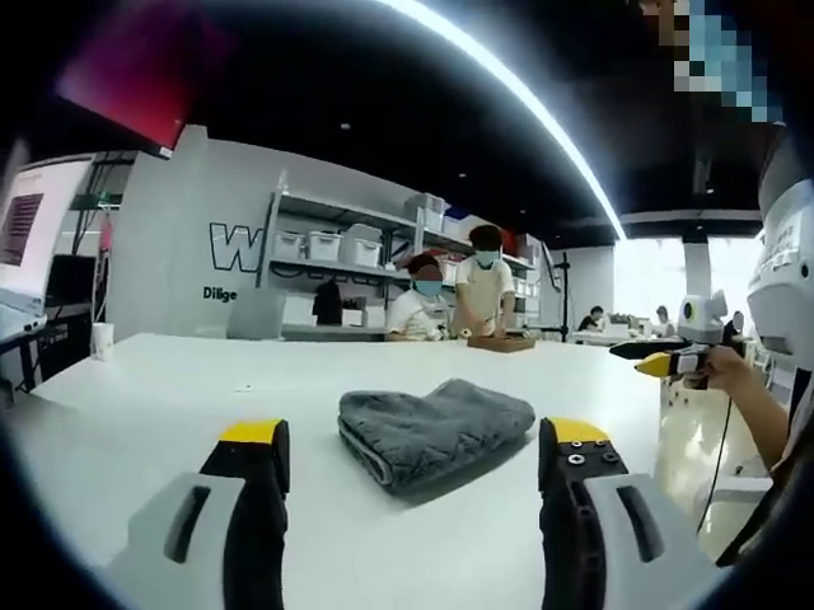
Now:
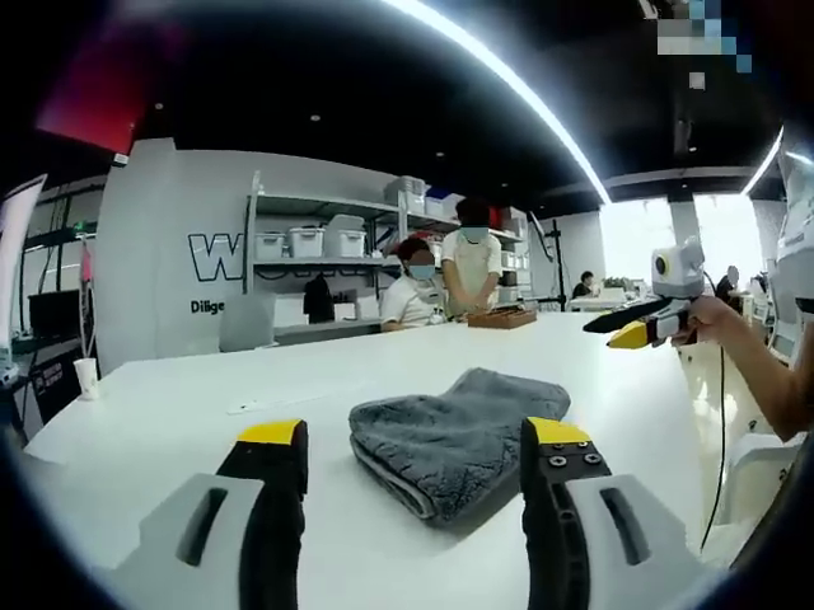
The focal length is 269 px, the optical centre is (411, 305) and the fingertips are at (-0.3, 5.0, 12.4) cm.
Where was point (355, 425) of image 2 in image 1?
[343, 407]
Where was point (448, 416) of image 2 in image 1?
[422, 411]
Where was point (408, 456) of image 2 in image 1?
[380, 434]
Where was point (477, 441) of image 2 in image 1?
[438, 432]
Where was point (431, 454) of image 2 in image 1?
[399, 435]
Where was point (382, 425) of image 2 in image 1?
[365, 410]
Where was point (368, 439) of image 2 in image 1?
[352, 419]
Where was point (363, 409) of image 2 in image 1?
[352, 396]
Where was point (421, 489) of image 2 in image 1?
[385, 459]
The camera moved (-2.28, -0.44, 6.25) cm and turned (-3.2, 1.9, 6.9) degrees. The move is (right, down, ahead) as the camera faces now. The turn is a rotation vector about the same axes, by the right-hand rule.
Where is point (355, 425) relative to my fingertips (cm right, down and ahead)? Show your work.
Same point in image 1: (343, 407)
Lens distortion: small
Without the rotation = (343, 407) rotated by (3.2, -1.9, -6.9) degrees = (347, 399)
Shift in y = 399 - 425 = -26 px
Pixels from centre = 399 - 305 = 94 px
Depth = (focal length * move down - pixels from centre * move ahead) / shift = (269 * (-0.44) - 94 * 6.25) / (-26) = (-118.36 - 587.5) / (-26) = -705.86 / (-26) = 27.1 cm
Right of the camera ≈ -6.2 cm
Down from the camera ≈ 13.3 cm
Offset = (right, down, depth) - fingertips = (-6.2, 13.3, 27.1) - (-0.3, 5.0, 12.4) = (-5.9, 8.3, 14.7) cm
If I closed now, would that point be between the fingertips? no
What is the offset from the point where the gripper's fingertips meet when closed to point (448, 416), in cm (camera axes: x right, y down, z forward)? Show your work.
Same point in image 1: (422, 411)
Lens distortion: small
Without the rotation = (422, 411) rotated by (3.2, -1.9, -6.9) degrees = (424, 392)
Shift in x = 424 - 448 = -24 px
Pixels from centre = 424 - 411 = 13 px
Depth = (focal length * move right - pixels from centre * move ahead) / shift = (269 * (-2.28) - 13 * 6.25) / (-24) = (-613.32 - 81.25) / (-24) = -694.57 / (-24) = 28.9 cm
Right of the camera ≈ 4.3 cm
Down from the camera ≈ 12.8 cm
Offset = (right, down, depth) - fingertips = (4.3, 12.8, 28.9) - (-0.3, 5.0, 12.4) = (4.6, 7.8, 16.5) cm
If I closed now, would that point be between the fingertips? no
